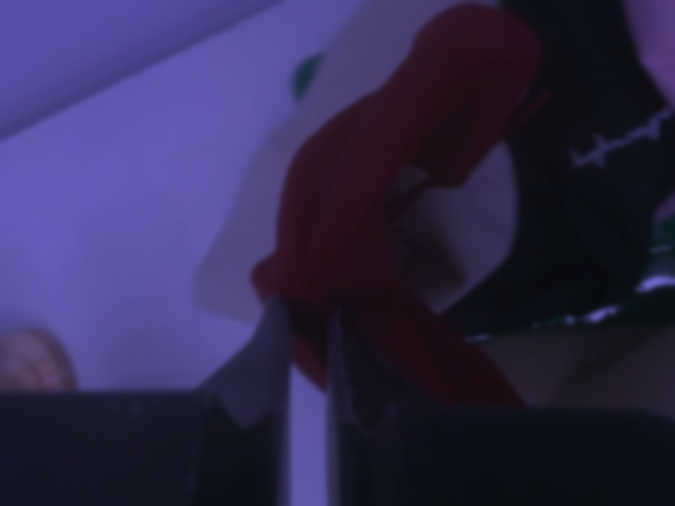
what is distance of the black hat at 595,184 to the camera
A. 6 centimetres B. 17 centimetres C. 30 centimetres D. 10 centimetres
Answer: C
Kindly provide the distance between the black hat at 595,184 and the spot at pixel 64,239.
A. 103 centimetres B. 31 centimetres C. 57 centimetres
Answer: C
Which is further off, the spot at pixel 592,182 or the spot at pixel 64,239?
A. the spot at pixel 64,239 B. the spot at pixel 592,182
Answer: A
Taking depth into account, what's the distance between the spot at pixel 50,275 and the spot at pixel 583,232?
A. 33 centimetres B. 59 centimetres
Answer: B
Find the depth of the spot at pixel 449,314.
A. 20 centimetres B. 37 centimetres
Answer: B
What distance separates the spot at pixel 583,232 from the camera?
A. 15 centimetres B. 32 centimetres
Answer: B
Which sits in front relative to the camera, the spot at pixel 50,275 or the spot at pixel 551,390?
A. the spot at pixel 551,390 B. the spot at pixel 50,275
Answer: A
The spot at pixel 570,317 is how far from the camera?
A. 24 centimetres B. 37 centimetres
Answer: B
